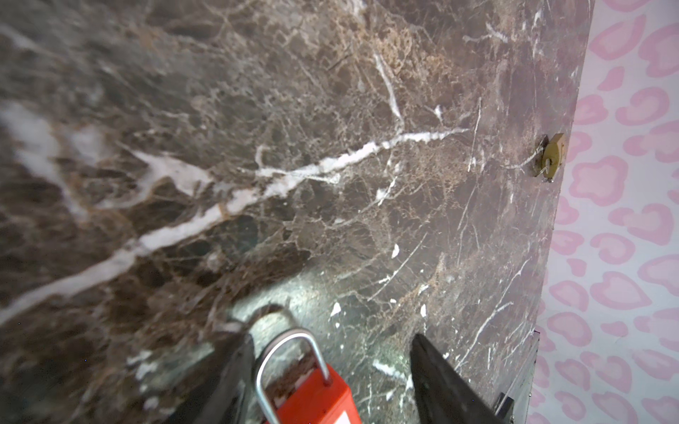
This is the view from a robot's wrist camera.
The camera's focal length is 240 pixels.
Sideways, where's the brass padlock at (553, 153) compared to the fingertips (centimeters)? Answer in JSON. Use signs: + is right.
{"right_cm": 31.2}

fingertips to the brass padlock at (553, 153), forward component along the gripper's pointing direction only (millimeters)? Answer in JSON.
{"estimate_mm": 261}

